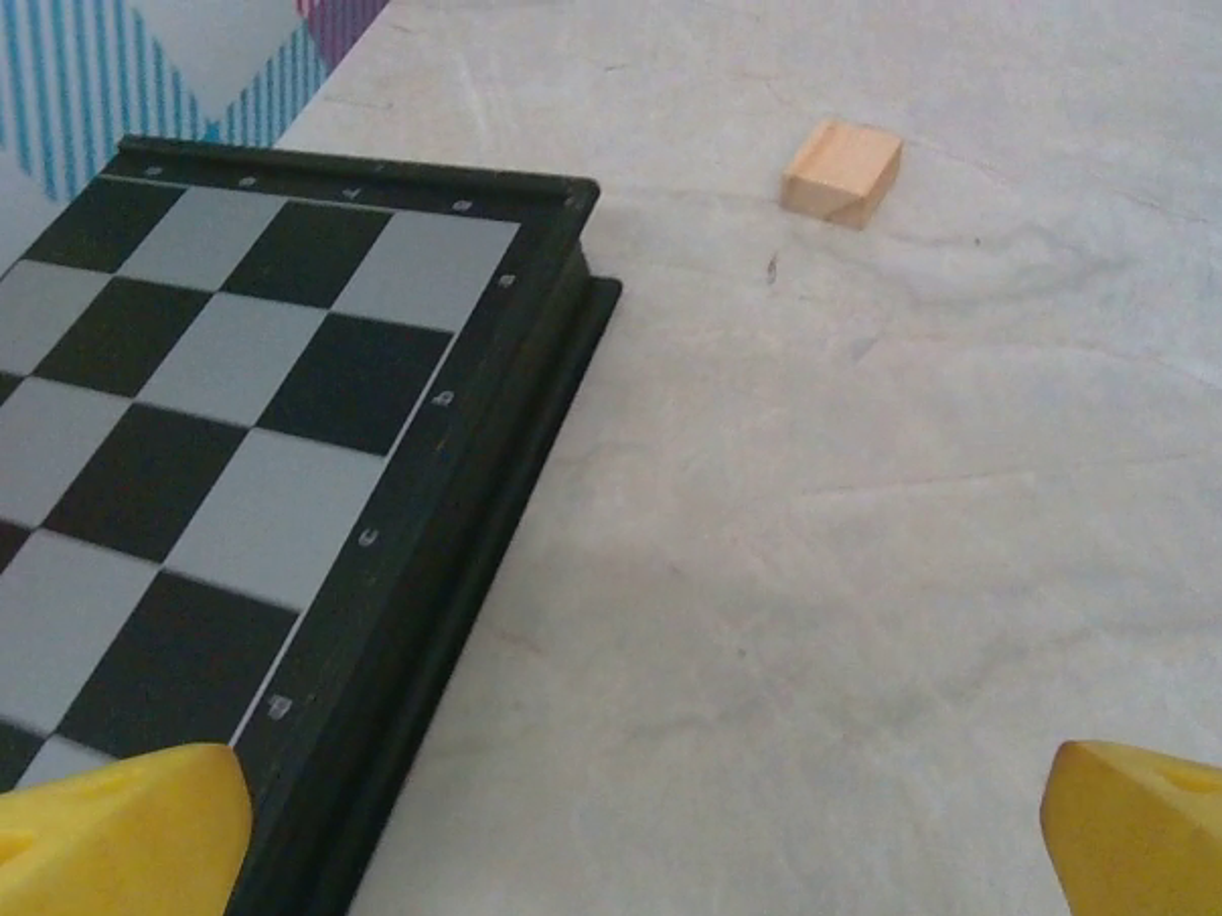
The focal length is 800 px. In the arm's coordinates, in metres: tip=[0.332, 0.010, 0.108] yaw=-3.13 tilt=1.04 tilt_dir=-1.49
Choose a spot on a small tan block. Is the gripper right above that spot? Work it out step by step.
Small tan block: at (842, 171)
Spot straight below the gripper: (692, 889)
Gap right in the image ≈ 0.059 m
Gap up in the image ≈ 0.203 m
Image right, in the arm's axes = (cos(yaw), sin(yaw)) = (cos(-3.13), sin(-3.13)) = (-1.000, -0.012)
Image up, in the arm's axes = (-sin(yaw), cos(yaw)) = (0.012, -1.000)
Move = gap right × image right + gap up × image up = 0.059 × (-1.000, -0.012) + 0.203 × (0.012, -1.000) = (-0.057, -0.204) m
New position = tip + move = (0.332, 0.010) + (-0.057, -0.204) = (0.275, -0.194) m
Distance to move = √((-0.057)² + (-0.204)²) = 0.212 m
Lined up (within 0.02 m)? 0.212 ≥ 0.02, so no
